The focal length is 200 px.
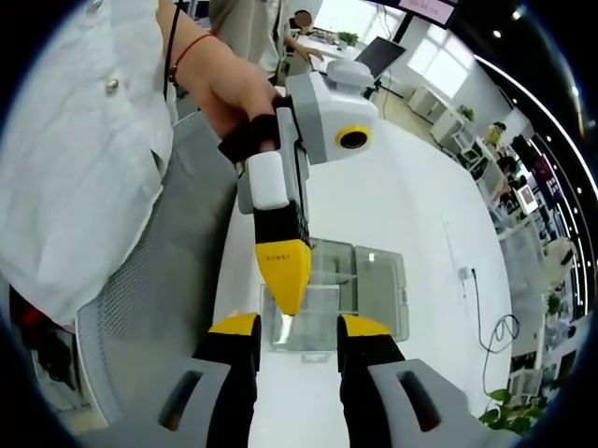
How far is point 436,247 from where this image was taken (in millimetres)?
432

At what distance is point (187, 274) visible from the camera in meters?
0.233

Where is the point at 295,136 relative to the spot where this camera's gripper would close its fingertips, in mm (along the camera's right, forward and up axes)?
(-7, 4, 126)

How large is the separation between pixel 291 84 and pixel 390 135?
2.209ft

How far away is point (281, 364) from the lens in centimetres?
23.4

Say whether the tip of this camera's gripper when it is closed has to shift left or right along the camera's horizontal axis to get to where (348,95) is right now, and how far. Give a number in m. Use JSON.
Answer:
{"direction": "right", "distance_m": 0.031}

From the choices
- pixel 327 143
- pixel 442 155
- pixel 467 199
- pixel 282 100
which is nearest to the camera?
pixel 282 100

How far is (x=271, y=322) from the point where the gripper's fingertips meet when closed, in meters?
0.160

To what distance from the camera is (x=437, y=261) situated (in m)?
0.410

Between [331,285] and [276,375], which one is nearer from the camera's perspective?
[276,375]

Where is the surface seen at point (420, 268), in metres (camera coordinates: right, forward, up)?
(0.272, 0.383, -0.091)

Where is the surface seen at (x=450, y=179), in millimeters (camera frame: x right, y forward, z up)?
(667, 668, 214)

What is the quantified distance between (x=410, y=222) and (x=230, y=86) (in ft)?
1.551

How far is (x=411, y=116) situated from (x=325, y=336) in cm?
457.8

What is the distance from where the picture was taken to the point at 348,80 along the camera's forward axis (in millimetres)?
111

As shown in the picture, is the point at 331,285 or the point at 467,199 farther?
the point at 467,199

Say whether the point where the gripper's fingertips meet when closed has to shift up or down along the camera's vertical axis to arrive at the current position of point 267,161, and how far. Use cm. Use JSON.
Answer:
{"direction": "up", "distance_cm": 9.7}

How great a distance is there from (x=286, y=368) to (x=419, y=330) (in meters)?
0.275

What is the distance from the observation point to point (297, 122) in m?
0.125

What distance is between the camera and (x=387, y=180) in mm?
490

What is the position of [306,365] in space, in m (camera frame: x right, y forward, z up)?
(0.010, 0.242, -0.204)

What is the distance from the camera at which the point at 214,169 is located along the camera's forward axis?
0.947 ft

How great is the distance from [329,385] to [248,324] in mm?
250

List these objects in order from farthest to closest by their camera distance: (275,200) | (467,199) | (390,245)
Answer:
(467,199) → (390,245) → (275,200)

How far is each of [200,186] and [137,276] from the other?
16.1 cm

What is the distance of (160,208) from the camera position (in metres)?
0.189

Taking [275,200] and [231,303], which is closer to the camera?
[275,200]
